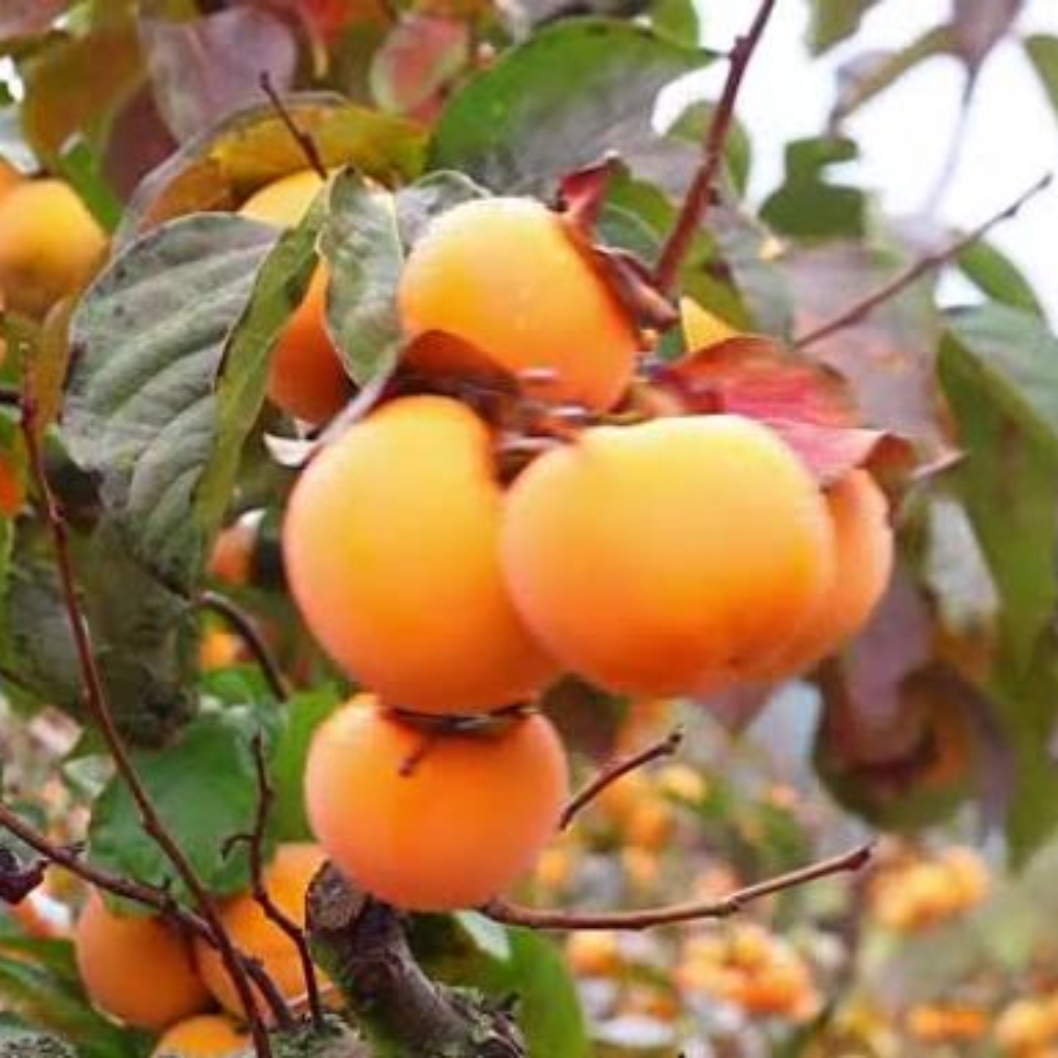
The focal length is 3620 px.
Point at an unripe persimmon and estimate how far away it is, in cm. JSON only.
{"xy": [666, 550], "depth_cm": 71.9}
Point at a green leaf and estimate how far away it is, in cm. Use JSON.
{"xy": [160, 377], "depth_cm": 87.7}
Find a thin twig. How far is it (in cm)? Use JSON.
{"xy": [111, 729], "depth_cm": 91.1}
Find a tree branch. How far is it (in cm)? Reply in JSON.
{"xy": [680, 910], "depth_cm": 89.1}
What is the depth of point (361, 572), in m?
0.73
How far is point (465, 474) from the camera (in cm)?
73.7
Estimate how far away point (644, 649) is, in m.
0.72
